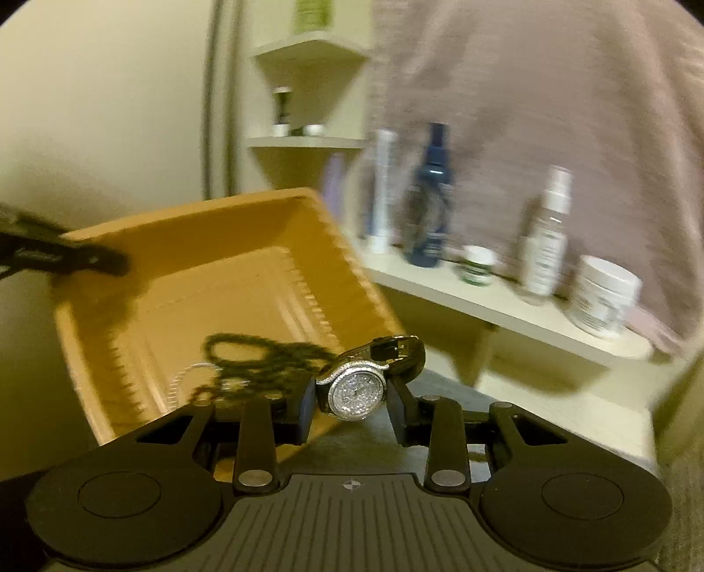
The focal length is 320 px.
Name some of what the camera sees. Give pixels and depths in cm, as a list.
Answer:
- jewelled wristwatch (357, 392): 13.1 cm
- beads (260, 357): 29.1 cm

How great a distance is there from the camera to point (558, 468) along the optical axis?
52 millimetres

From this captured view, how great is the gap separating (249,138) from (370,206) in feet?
0.621

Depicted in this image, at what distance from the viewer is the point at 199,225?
0.869 ft

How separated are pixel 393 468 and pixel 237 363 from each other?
15.7 centimetres

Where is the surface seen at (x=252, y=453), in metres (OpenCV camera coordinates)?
(-0.021, 0.033, 0.064)

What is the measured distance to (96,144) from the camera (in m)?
0.345

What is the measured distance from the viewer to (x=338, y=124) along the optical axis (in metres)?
0.404

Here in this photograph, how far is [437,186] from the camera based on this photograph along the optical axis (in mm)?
311

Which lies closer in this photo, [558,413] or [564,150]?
[564,150]

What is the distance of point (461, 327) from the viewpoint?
38.3 centimetres

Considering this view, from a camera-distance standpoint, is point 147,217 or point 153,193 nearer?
point 147,217

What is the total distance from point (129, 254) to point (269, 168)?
0.260m

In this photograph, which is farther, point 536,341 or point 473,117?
point 536,341

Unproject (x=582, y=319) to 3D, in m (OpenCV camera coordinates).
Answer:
(0.209, 0.014, 0.242)

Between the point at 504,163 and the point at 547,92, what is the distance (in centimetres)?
9.6

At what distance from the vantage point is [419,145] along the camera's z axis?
33.8 centimetres

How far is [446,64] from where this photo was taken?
28.1cm
